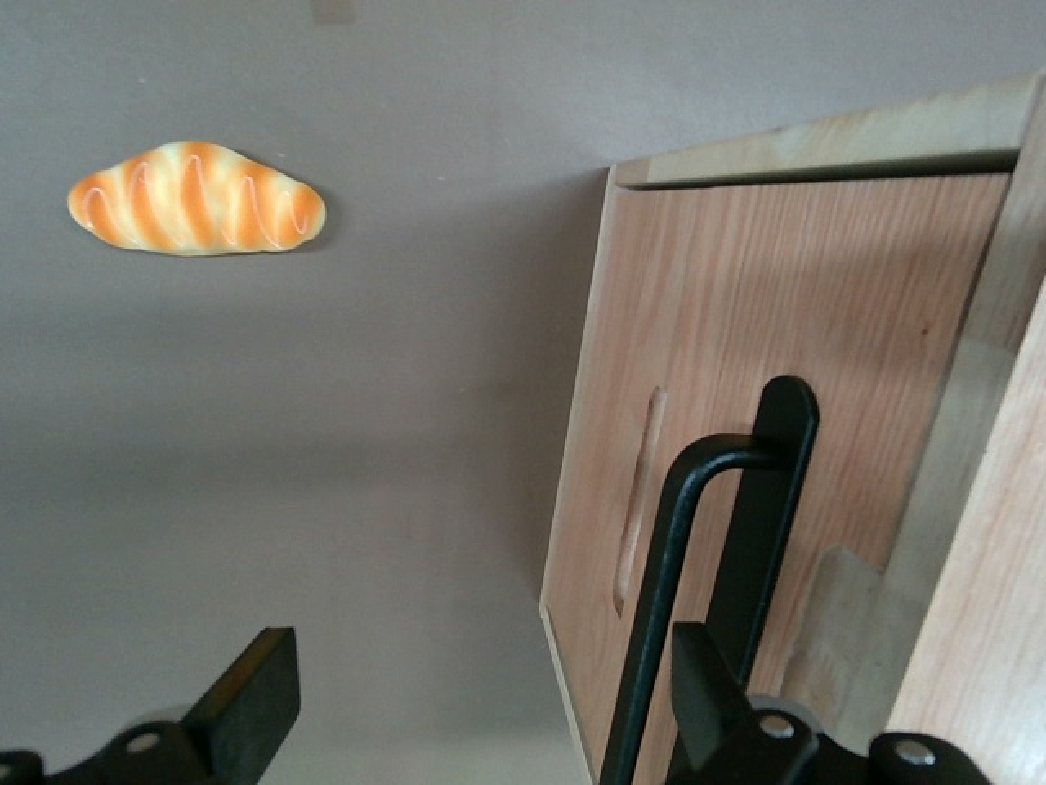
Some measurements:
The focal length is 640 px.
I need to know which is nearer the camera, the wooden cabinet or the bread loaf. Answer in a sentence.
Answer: Comparing the wooden cabinet with the bread loaf, the nearer to the camera is the wooden cabinet.
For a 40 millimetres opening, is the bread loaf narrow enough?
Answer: No
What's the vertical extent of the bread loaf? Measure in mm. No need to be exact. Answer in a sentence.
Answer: In this pose, the height of the bread loaf is 38 millimetres.
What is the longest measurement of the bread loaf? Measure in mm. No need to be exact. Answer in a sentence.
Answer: The physical length of the bread loaf comes to roughly 134 millimetres.
